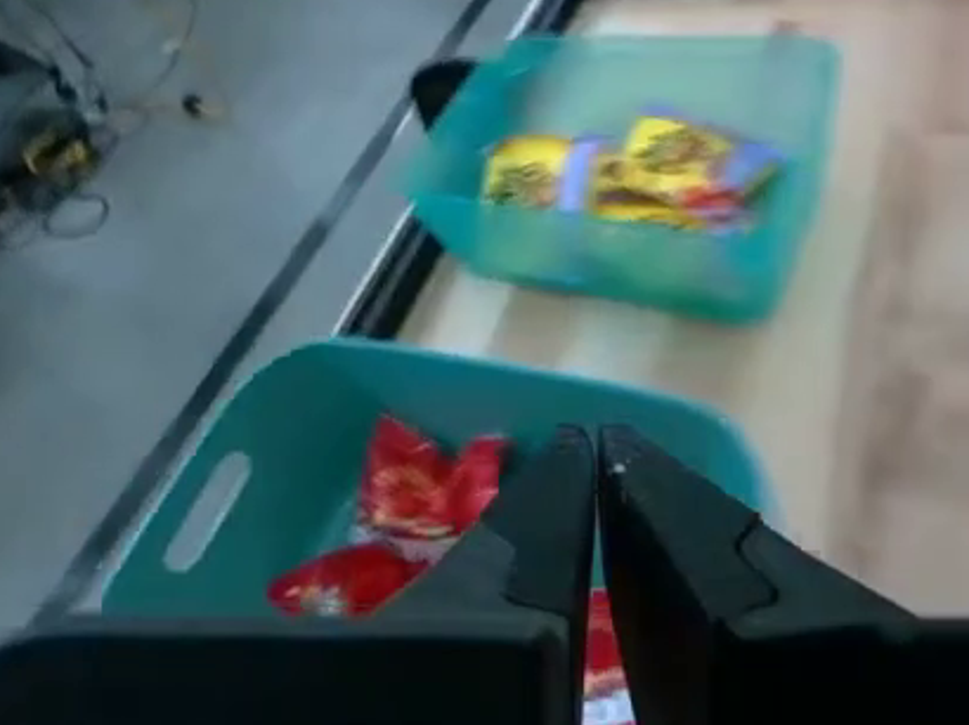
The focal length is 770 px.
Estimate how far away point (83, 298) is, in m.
2.091
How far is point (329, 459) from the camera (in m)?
0.326
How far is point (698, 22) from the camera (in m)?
0.491
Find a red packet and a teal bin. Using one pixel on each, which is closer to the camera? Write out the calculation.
Red packet: at (358, 575), depth ≈ 29.7 cm
Teal bin: at (568, 86), depth ≈ 41.9 cm
Depths: 29.7 < 41.9
Answer: red packet
